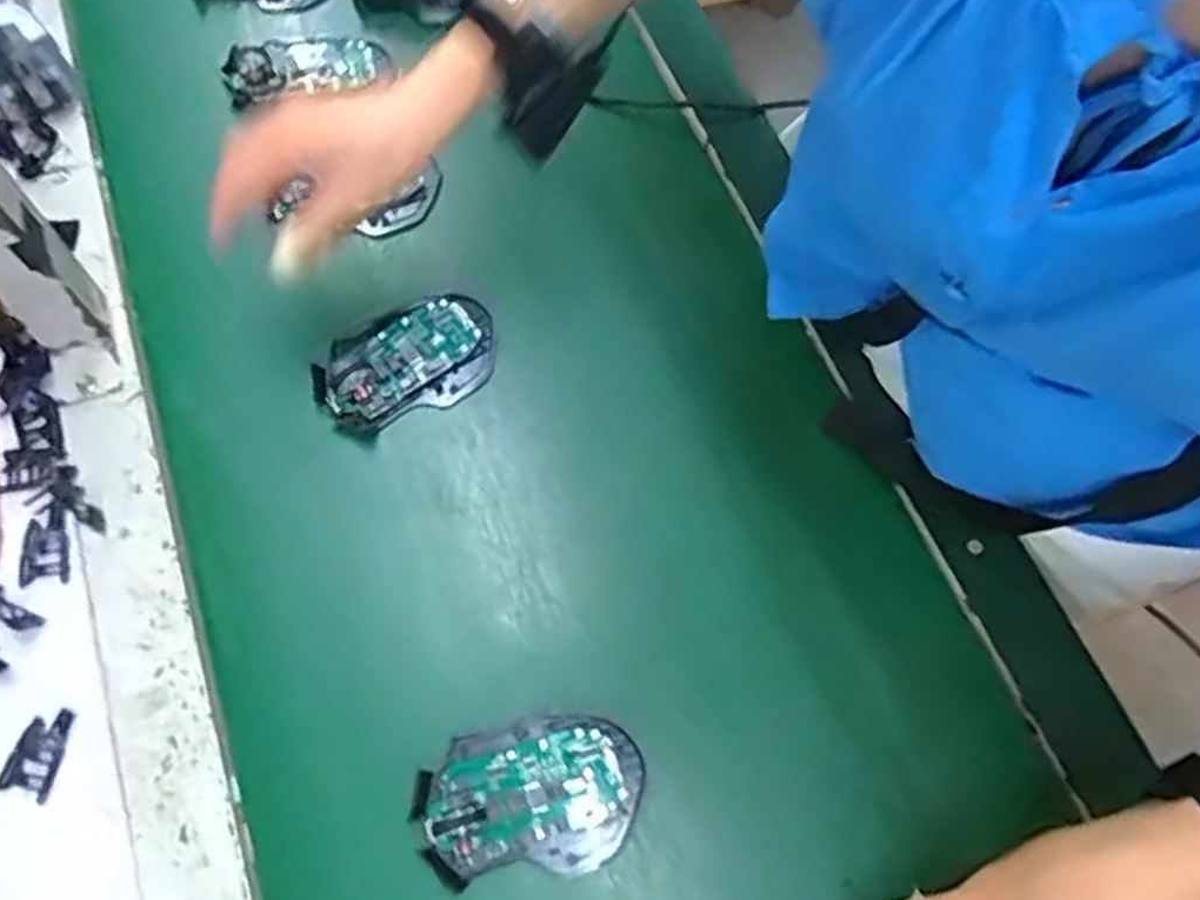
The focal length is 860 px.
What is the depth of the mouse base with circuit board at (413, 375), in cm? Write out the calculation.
Opposite edges: (314, 401), (494, 327)
True size ≈ 11.8 cm
Size in the image = sqrt((494 - 314)^2 + (401 - 327)^2) = 195 px
Distance from the camera = focal length * true size / size in the image = 860 * 11.8 / 195 = 52.0 cm
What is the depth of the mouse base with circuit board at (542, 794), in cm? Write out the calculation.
Opposite edges: (410, 805), (640, 805)
True size ≈ 11.7 cm
Size in the image = 640 - 410 = 230 px
Distance from the camera = focal length * true size / size in the image = 860 * 11.7 / 230 = 43.7 cm
